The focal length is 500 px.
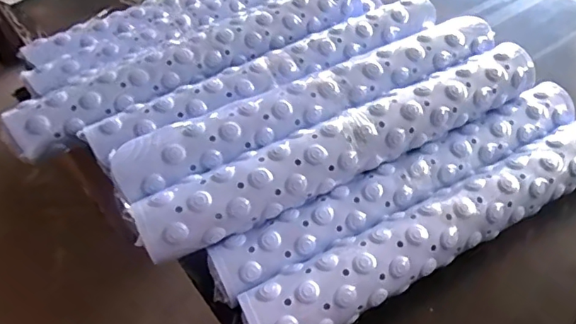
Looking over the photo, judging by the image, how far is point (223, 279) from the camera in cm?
62.5

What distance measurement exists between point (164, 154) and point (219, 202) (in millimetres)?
107

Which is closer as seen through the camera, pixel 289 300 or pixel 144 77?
pixel 289 300

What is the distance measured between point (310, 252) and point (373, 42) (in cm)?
40.6

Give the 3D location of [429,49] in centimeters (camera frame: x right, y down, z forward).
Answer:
(22.3, -17.8, 76.7)

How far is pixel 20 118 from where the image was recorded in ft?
2.52

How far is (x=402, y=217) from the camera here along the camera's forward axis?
0.64 meters

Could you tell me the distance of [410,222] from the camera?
2.037 feet

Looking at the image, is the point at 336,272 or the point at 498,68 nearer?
the point at 336,272

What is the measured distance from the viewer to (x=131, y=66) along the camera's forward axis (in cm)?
82.9

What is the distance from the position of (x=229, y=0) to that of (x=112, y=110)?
42.7 centimetres

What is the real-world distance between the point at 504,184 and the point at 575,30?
2.047 ft

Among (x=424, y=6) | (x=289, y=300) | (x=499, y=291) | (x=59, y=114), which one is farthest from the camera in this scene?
(x=424, y=6)

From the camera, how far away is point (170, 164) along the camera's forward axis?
2.180 ft

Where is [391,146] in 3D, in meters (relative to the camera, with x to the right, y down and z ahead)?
(0.144, -0.022, 0.673)

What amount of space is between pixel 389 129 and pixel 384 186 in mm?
78

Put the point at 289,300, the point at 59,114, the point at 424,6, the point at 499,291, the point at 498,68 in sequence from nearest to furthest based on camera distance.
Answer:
the point at 289,300
the point at 499,291
the point at 498,68
the point at 59,114
the point at 424,6

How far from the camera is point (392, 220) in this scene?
63.9cm

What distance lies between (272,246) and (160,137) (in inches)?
8.03

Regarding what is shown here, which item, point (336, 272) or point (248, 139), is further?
point (248, 139)

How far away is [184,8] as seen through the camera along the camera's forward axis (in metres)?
1.13

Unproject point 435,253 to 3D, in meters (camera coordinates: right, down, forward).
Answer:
(0.187, 0.116, 0.605)

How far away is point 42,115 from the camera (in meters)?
0.78
